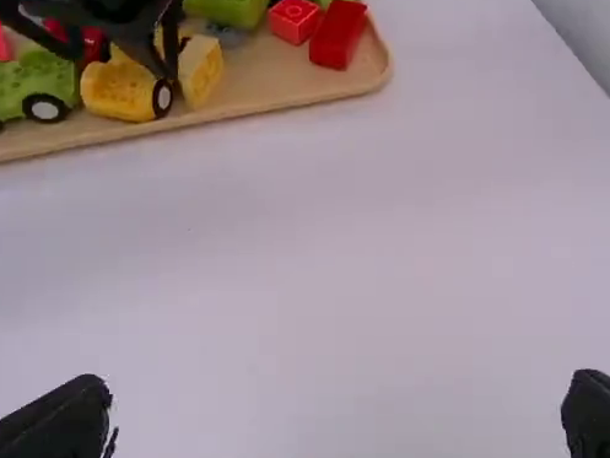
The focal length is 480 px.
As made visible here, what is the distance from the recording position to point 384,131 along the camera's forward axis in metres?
0.366

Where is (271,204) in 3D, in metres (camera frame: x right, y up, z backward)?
(-0.022, 0.017, -0.335)

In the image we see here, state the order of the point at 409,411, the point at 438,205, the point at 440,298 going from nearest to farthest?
the point at 409,411, the point at 440,298, the point at 438,205

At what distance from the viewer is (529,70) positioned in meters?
0.398

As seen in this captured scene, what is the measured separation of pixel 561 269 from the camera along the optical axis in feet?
0.989

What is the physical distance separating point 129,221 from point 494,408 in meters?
0.256

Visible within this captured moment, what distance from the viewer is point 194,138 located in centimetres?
36.8

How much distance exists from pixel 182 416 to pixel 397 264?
0.154m

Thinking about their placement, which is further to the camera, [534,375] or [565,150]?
[565,150]

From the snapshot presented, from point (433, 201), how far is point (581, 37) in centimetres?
24.9

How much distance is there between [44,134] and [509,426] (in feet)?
1.223

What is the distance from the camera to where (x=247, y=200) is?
337 mm

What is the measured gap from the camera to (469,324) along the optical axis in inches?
11.22

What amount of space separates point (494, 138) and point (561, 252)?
103mm

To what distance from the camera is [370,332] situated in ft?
0.936

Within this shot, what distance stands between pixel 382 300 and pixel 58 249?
0.695 ft

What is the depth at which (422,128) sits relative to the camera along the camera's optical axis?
36.7cm

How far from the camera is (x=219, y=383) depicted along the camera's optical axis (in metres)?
0.273

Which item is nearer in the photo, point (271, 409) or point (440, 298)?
point (271, 409)

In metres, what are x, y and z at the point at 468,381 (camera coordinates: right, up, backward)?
(0.093, -0.086, -0.268)

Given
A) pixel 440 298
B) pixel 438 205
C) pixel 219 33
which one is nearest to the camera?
pixel 440 298

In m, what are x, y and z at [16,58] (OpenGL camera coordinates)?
(-0.241, 0.143, -0.414)

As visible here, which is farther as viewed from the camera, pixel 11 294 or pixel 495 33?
pixel 495 33
